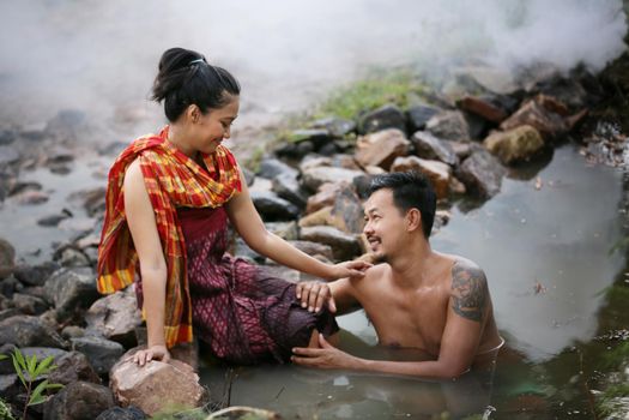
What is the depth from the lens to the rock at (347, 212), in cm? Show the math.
Opposite edges: (337, 191), (360, 233)
Real size across the view ≈ 39.5 cm
Size in the image = √((360 - 337)² + (233 - 191)²) = 48 px
Focal length ≈ 710 px
Distance = focal length · real size / size in the image = 710 · 39.5 / 48 = 584.3 cm
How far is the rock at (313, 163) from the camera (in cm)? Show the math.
Opposite edges: (298, 165), (331, 158)
Real size across the view ≈ 32.2 cm
Size in the image = √((331 - 298)² + (165 - 158)²) = 34 px
Distance = focal length · real size / size in the image = 710 · 32.2 / 34 = 672.4 cm
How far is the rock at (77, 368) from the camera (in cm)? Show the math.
Opposite edges: (48, 377), (98, 376)
Real size across the view ≈ 25.4 cm
Size in the image = √((98 - 48)² + (377 - 376)²) = 50 px
Distance = focal length · real size / size in the image = 710 · 25.4 / 50 = 360.7 cm
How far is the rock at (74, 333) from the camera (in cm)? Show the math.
Opposite edges: (61, 334), (84, 329)
Real size across the view ≈ 15.1 cm
Size in the image = √((84 - 61)² + (334 - 329)²) = 24 px
Distance = focal length · real size / size in the image = 710 · 15.1 / 24 = 446.7 cm
